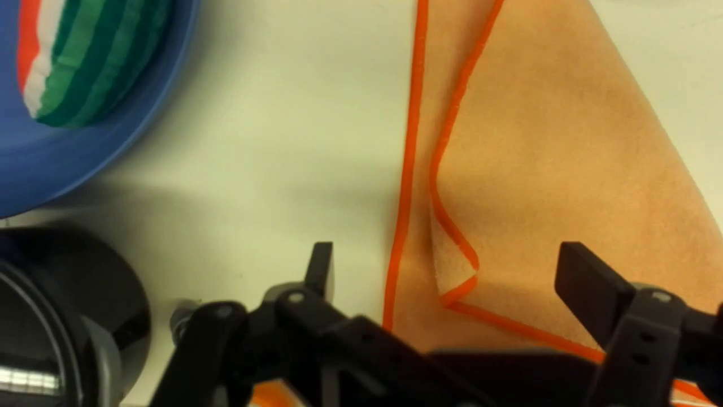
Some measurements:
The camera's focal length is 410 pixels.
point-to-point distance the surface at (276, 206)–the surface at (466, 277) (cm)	11.6
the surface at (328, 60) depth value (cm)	22.9
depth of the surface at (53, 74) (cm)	18.1
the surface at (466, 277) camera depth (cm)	23.8
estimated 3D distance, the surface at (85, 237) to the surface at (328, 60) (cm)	16.3
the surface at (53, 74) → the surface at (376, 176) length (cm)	15.8
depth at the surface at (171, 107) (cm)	22.9
